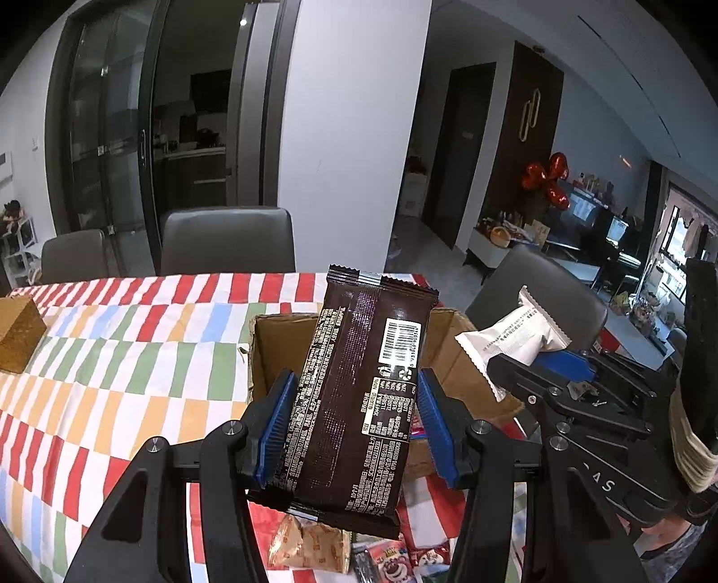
Tell me how wide the dark brown snack packet is. (Unit: metres) Return JSON.
Answer: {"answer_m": 0.048}
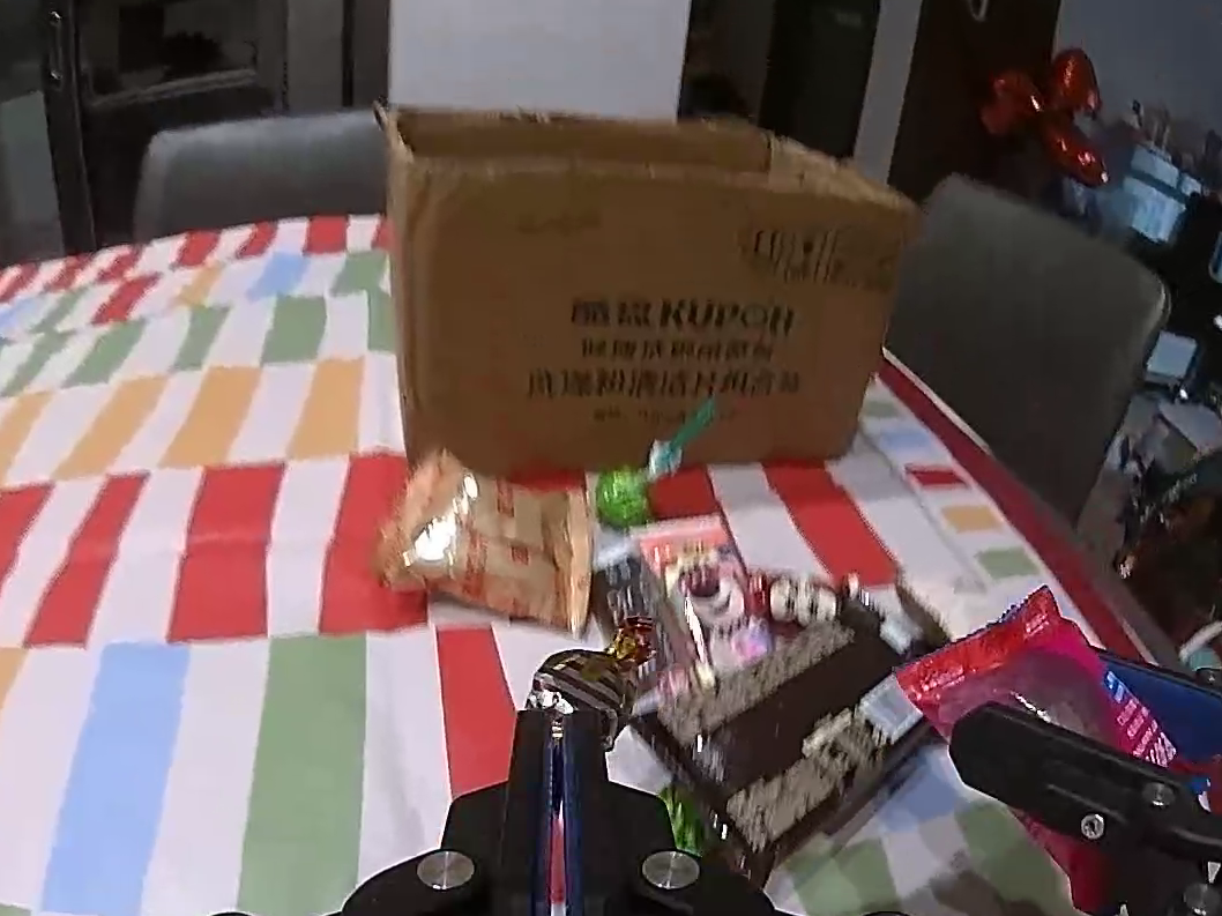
Tell me how wide the gold bag is. (Unit: metres) Return JSON.
Answer: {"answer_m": 0.049}
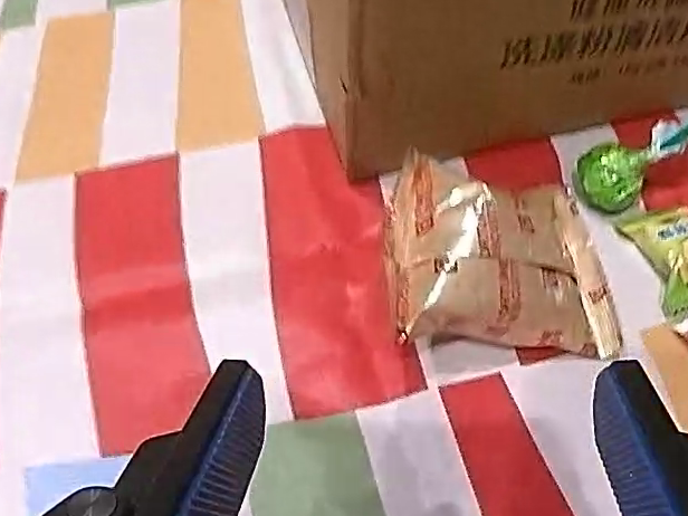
Tell me how wide the crinkled gold foil snack packet is. (Unit: metres) Return JSON.
Answer: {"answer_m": 0.047}
